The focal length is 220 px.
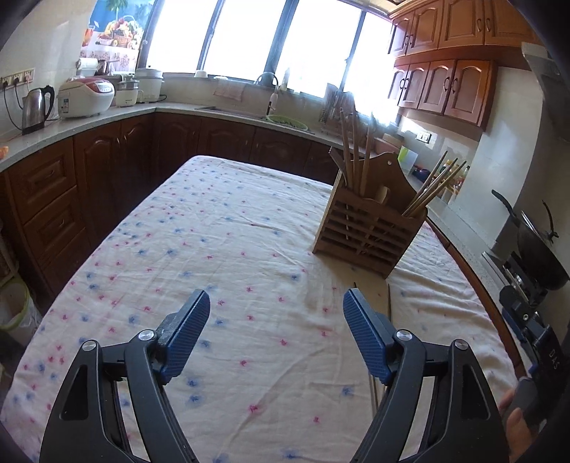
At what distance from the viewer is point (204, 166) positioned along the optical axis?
53.0cm

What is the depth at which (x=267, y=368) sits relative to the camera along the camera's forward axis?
177 millimetres

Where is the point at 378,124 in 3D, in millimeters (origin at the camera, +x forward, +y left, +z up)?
(1595, -906, 954)

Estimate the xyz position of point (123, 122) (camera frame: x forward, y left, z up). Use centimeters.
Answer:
(86.5, 81.6, 60.2)

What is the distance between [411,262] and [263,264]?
32.5 centimetres

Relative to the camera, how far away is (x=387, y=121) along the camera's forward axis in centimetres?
164.2

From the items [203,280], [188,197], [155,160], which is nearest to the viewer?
[203,280]

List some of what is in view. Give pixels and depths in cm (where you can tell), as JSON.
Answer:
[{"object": "kettle", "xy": [34, 107]}, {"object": "table cloth", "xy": [221, 228], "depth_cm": 33.6}, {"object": "stove", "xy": [518, 279]}, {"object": "slatted wooden utensil holder", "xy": [368, 232], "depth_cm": 30.6}]

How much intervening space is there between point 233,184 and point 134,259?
0.300 meters

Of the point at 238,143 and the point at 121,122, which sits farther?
the point at 238,143

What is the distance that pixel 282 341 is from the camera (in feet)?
0.673

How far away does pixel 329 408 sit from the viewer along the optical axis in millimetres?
151

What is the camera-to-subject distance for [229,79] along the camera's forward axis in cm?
147.7

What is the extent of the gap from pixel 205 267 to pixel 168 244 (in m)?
0.065

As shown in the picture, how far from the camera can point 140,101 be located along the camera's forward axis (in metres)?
1.224

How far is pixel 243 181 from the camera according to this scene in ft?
1.667

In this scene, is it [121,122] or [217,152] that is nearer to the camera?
[121,122]

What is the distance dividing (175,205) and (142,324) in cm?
23.0
